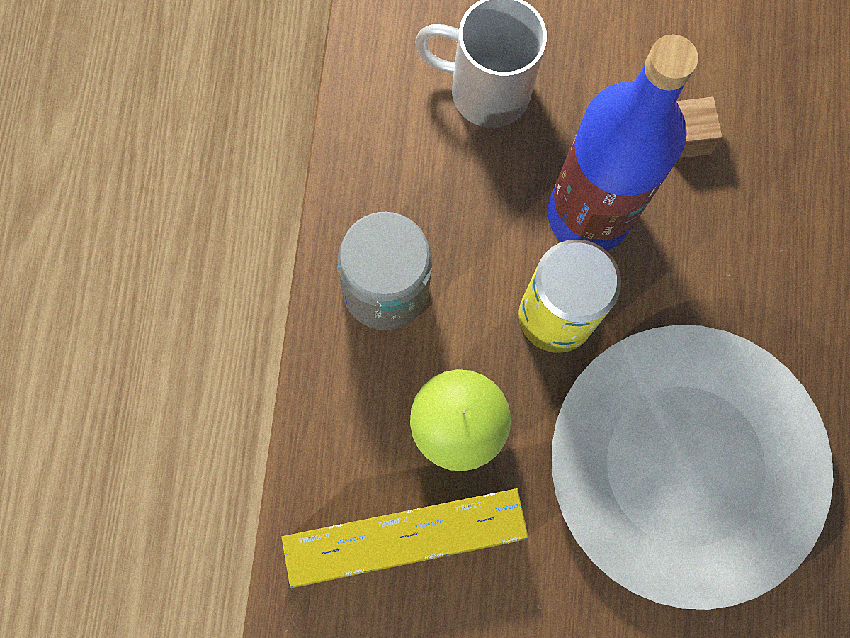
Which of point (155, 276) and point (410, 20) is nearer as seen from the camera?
point (410, 20)

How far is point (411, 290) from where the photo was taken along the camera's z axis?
2.823ft

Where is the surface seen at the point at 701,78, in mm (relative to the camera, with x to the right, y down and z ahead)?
(255, -221, 1020)

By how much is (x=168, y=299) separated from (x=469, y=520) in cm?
104.2

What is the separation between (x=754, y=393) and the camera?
942 mm

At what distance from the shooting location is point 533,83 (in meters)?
0.956

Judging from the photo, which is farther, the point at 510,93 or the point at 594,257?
the point at 510,93

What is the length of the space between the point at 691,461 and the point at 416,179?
0.341 meters

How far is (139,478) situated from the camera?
1727 millimetres

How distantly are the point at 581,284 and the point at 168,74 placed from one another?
1245 mm

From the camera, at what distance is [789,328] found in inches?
38.08

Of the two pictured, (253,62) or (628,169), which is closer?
(628,169)

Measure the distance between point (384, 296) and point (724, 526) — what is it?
345 mm

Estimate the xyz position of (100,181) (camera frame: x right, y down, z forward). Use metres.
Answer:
(-0.539, -0.229, 1.838)

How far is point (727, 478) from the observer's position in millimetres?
931

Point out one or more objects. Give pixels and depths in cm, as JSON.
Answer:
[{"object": "plate", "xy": [692, 467], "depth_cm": 93.2}, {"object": "box", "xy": [404, 538], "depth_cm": 87.0}]

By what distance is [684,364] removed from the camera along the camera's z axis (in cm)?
94.6

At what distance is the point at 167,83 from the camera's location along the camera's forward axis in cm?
188.3
